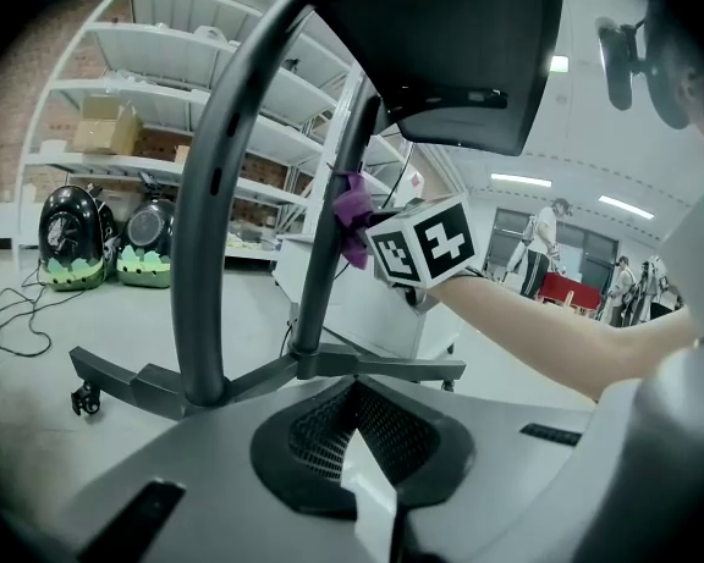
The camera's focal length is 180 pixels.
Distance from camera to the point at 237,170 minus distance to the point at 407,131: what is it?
-19.1cm
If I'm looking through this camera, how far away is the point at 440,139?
31.1cm
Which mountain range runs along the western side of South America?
The Andes
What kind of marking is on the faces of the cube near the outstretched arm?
The faces have black squares with white blocky patterns, like printed tracking markers.
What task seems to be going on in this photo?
Someone seems to be wiping or handling the dark upright pole of a wheeled stand with a purple cloth.
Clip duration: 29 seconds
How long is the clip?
29 seconds
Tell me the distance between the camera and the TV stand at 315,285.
30.4cm
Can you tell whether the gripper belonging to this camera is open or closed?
No, its jaws can't be made out clearly enough to say whether it is open or closed.
